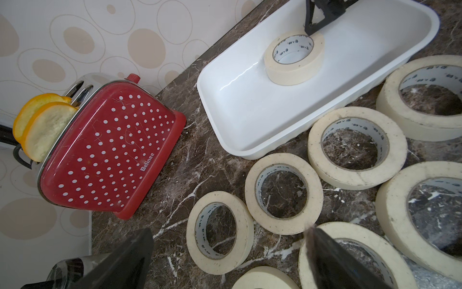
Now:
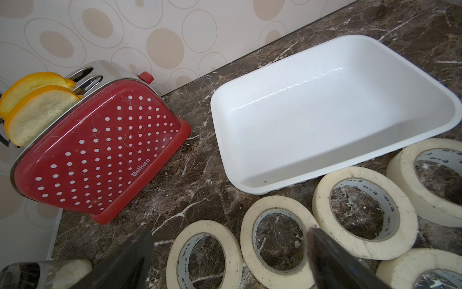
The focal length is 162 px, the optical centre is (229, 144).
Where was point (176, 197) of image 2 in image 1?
[184, 181]
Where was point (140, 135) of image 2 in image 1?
[139, 131]
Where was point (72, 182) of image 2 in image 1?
[90, 184]
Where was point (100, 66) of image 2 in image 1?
[90, 78]
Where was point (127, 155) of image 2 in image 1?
[132, 152]
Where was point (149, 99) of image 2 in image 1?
[138, 96]
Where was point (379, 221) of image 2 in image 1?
[373, 153]
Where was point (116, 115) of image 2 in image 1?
[113, 117]
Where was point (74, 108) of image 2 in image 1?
[75, 118]
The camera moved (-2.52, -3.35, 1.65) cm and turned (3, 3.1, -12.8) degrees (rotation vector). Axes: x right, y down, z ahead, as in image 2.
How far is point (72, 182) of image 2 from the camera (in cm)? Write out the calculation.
Match in image 1: (90, 184)
Lens distortion: small
With the camera's turn undone = (90, 184) rotated by (-3, -3.1, 12.8) degrees = (66, 160)
Disparity in y = 160 − 182 = -22 px
Pixels from centre = 160 − 144 = 16 px
Depth = (focal length × move down − pixels from centre × move ahead) ÷ disparity = (162 × (-3.35) − 16 × 1.65) ÷ (-22) = (-542.7 − 26.4) ÷ (-22) = -569.1 ÷ (-22) = 25.9 cm
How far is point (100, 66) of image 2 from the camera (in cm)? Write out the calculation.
Match in image 1: (90, 78)
Lens distortion: small, but non-square pixels can throw off triangulation
Depth ≈ 30.7 cm
